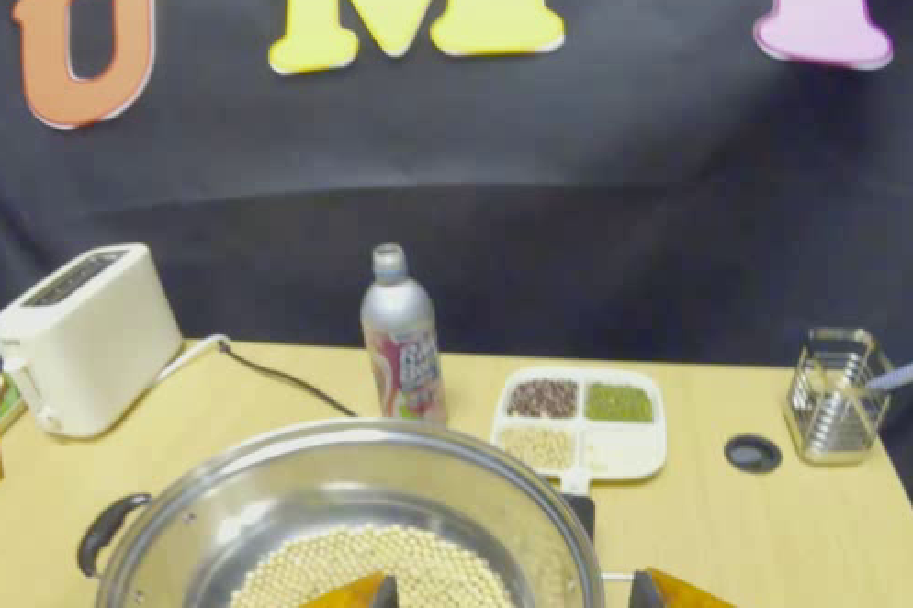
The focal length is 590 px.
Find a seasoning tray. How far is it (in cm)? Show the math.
Location: (616, 450)
Edges: (493, 429), (665, 429)
Size in pixels = 665 − 493 = 172 px
Actual size ≈ 16.0 cm
Distance from the camera = focal length × actual size ÷ size in pixels = 590 × 16.0 ÷ 172 = 54.9 cm
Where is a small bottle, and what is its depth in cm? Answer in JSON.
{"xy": [395, 309], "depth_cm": 48.6}
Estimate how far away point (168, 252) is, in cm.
72.3
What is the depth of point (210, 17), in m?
0.543
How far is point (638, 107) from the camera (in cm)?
56.1
